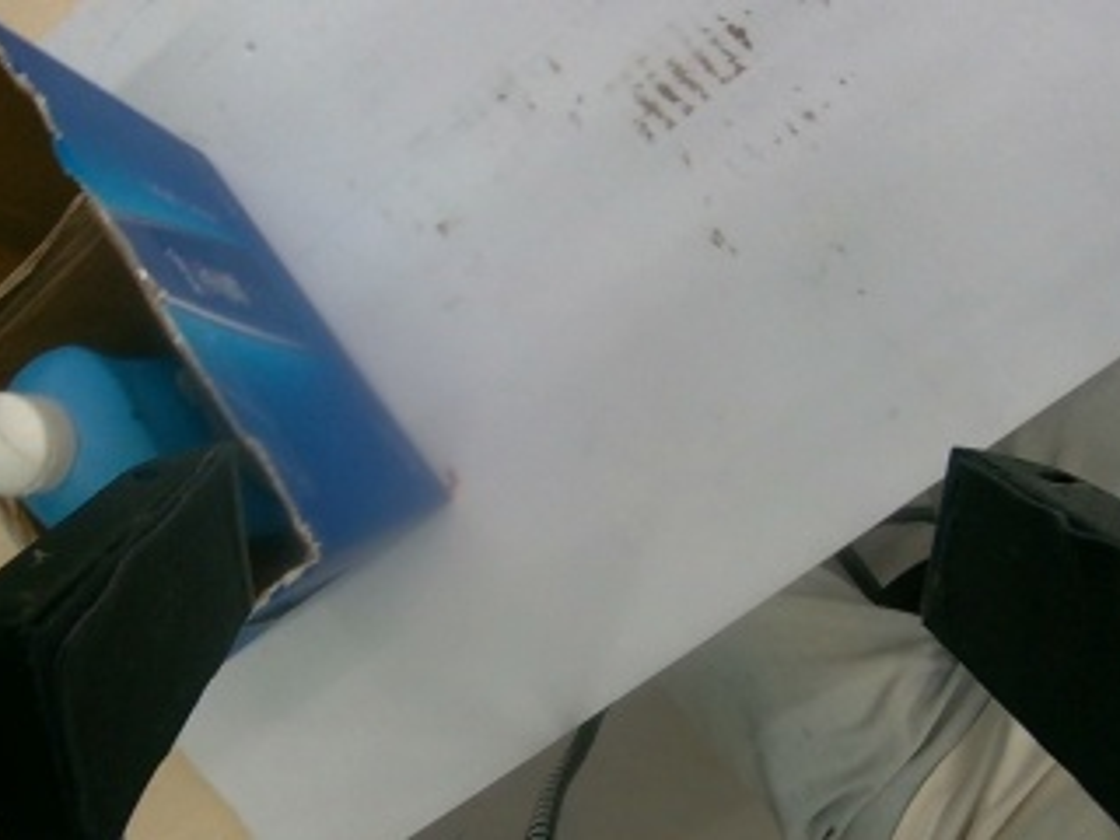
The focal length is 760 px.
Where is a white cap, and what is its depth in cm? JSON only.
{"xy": [5, 428], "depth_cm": 23.0}
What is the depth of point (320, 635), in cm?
42.3
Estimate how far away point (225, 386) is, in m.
0.263
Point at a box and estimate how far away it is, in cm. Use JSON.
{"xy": [145, 274], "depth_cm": 26.4}
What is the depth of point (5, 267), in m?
0.366
